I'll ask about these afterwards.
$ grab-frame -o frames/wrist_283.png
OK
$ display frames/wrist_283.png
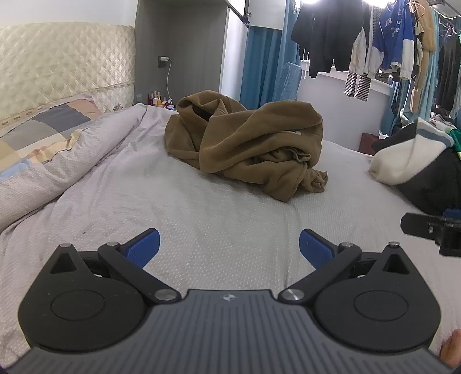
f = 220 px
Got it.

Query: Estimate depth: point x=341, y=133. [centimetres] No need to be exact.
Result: 221 centimetres
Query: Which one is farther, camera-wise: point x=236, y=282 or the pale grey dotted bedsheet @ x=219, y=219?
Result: the pale grey dotted bedsheet @ x=219, y=219
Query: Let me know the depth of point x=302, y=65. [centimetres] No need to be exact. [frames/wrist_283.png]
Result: 186 centimetres
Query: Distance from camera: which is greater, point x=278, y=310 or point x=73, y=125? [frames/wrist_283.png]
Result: point x=73, y=125
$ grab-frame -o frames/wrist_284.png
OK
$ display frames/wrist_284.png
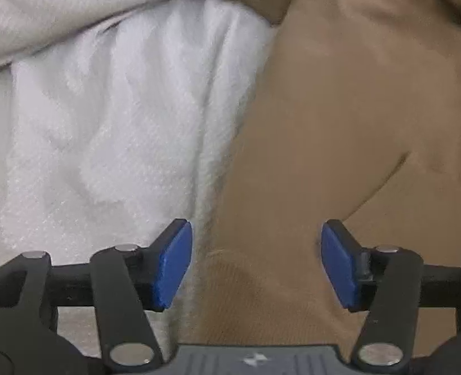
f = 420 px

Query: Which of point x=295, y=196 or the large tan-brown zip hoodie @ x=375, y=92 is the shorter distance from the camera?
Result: point x=295, y=196
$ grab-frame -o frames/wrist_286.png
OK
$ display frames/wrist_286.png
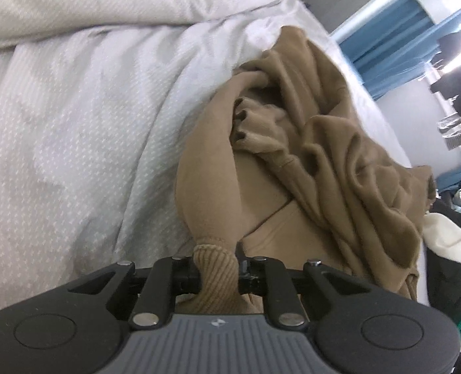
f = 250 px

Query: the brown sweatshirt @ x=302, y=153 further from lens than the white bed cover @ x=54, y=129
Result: yes
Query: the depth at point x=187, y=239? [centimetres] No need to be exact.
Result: 19 centimetres
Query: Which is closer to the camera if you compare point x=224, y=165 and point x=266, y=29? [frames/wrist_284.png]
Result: point x=224, y=165
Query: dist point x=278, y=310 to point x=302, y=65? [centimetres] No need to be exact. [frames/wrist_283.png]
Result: 229 centimetres
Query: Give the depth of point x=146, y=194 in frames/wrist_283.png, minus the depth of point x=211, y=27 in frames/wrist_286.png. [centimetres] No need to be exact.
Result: 8 centimetres
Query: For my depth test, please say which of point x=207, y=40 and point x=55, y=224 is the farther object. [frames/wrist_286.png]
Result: point x=207, y=40
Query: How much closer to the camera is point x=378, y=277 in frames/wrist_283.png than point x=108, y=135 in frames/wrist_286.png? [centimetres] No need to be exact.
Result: 13 centimetres
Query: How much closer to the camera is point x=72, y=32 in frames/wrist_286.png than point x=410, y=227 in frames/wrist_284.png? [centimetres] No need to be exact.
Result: 14 centimetres
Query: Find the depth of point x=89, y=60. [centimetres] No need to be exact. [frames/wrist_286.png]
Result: 20 centimetres
